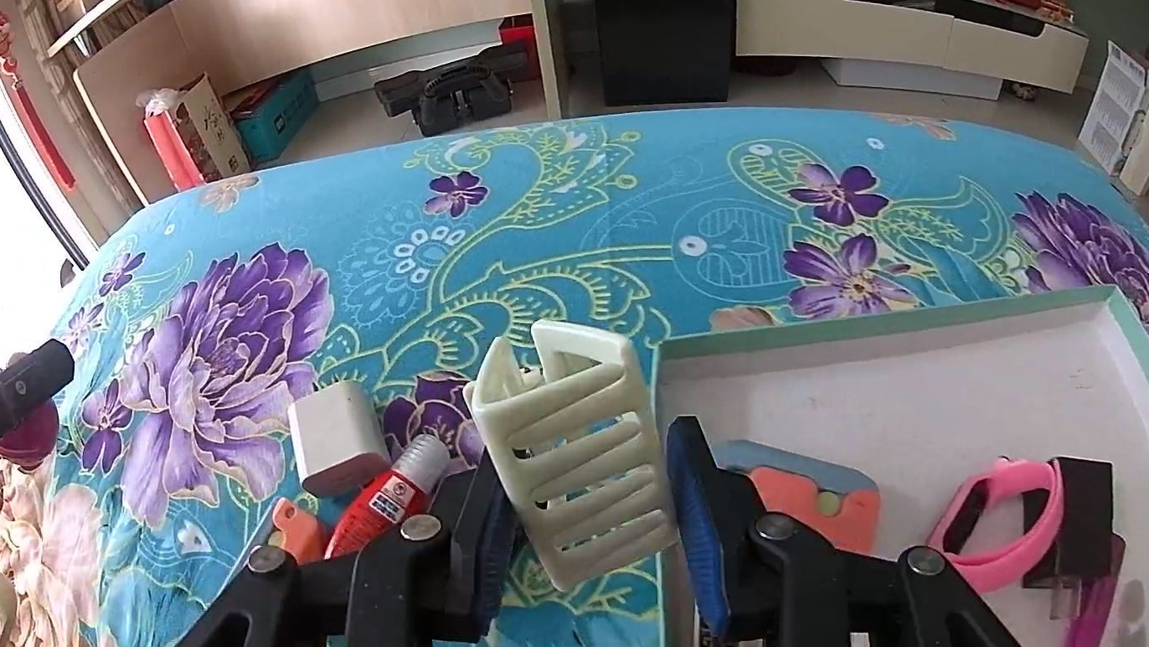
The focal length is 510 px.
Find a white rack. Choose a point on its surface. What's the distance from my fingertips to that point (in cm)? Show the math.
Where the fingertips would meet: at (594, 441), depth ~ 12.9 cm
White rack: at (577, 470), depth ~ 9.1 cm
Forward = object depth - fingertip depth = 9.1 - 12.9 = -3.8 cm
Right of the fingertips ~ -0.4 cm
Down from the fingertips ~ -0.5 cm
Straight-line distance = sqrt(forward**2 + right**2 + down**2) = sqrt((-3.8)**2 + (-0.4)**2 + (-0.5)**2) = 3.9 cm
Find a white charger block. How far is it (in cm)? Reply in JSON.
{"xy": [338, 449], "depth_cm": 19.7}
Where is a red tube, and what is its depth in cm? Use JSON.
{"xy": [393, 499], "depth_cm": 18.8}
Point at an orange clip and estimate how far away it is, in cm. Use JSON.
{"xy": [296, 529], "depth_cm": 17.5}
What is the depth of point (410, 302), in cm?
27.5
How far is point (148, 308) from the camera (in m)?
0.302
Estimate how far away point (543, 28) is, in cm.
83.9
